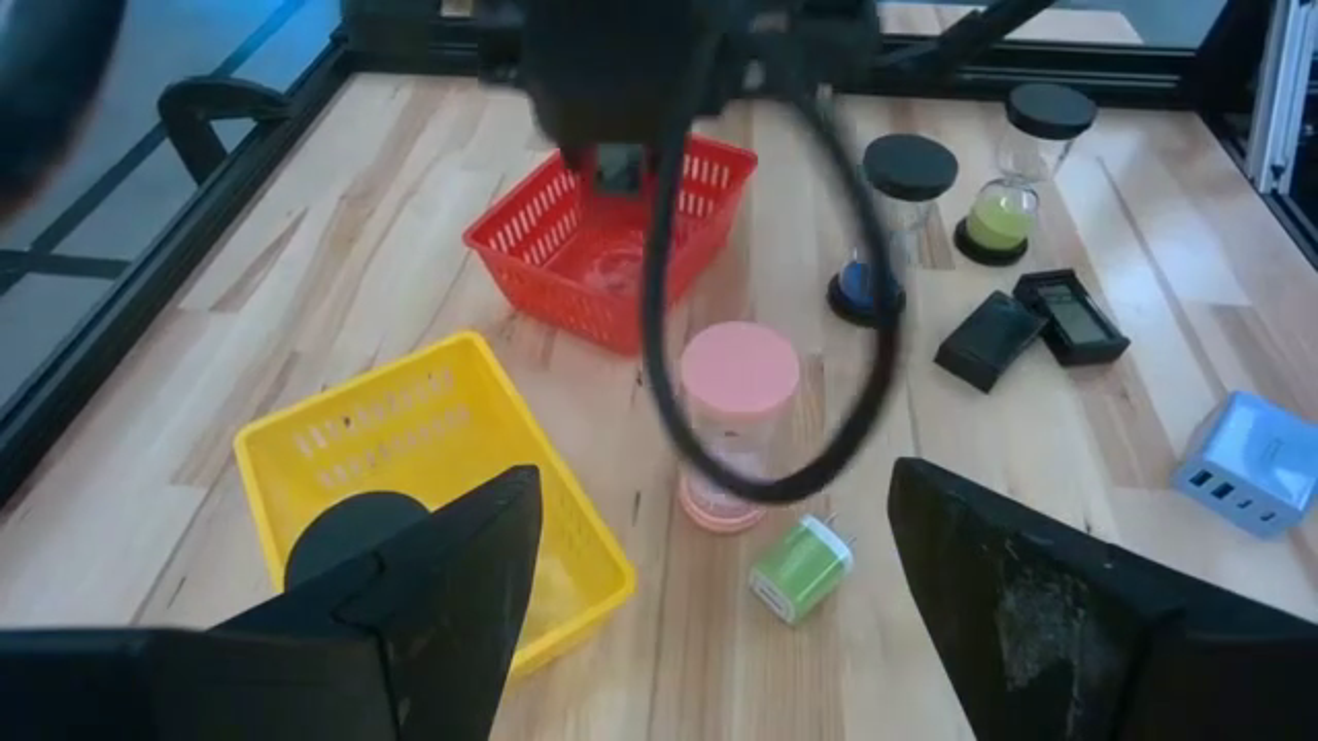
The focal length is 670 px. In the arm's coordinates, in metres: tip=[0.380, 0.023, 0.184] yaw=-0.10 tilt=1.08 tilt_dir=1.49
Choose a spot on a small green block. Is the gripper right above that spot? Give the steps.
Small green block: pixel (800, 567)
Where the gripper would land: below the image
Error right in the image ≈ 0.041 m
Error up in the image ≈ 0.068 m
Image right, in the arm's axes = (cos(yaw), sin(yaw)) = (cos(-0.10), sin(-0.10)) = (0.995, -0.100)
Image up, in the arm's axes = (-sin(yaw), cos(yaw)) = (0.100, 0.995)
Move = error right × image right + error up × image up = 0.041 × (0.995, -0.100) + 0.068 × (0.100, 0.995) = (0.048, 0.064) m
Goal = tip + move = (0.380, 0.023) + (0.048, 0.064) = (0.428, 0.087) m
Length of the move = √(0.048² + 0.064²) = 0.080 m
Lined up (within 0.02 m)? 0.080 ≥ 0.02, so no
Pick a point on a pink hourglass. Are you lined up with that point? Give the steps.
Pink hourglass: pixel (736, 425)
Where the gripper would land: below the image
Error right in the image ≈ 0.014 m
Error up in the image ≈ 0.094 m
Image right, in the arm's axes = (cos(yaw), sin(yaw)) = (cos(-0.10), sin(-0.10)) = (0.995, -0.100)
Image up, in the arm's axes = (-sin(yaw), cos(yaw)) = (0.100, 0.995)
Move = error right × image right + error up × image up = 0.014 × (0.995, -0.100) + 0.094 × (0.100, 0.995) = (0.023, 0.092) m
Goal = tip + move = (0.380, 0.023) + (0.023, 0.092) = (0.403, 0.115) m
Length of the move = √(0.023² + 0.092²) = 0.095 m
Lined up (within 0.02 m)? 0.095 ≥ 0.02, so no
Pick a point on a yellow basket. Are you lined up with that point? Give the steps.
Yellow basket: pixel (340, 447)
Where the gripper would land: below the image
Error right in the image ≈ -0.165 m
Error up in the image ≈ 0.124 m
Image right, in the arm's axes = (cos(yaw), sin(yaw)) = (cos(-0.10), sin(-0.10)) = (0.995, -0.100)
Image up, in the arm's axes = (-sin(yaw), cos(yaw)) = (0.100, 0.995)
Move = error right × image right + error up × image up = -0.165 × (0.995, -0.100) + 0.124 × (0.100, 0.995) = (-0.152, 0.140) m
Goal = tip + move = (0.380, 0.023) + (-0.152, 0.140) = (0.228, 0.163) m
Length of the move = √((-0.152)² + 0.140²) = 0.207 m
Lined up (within 0.02 m)? 0.207 ≥ 0.02, so no
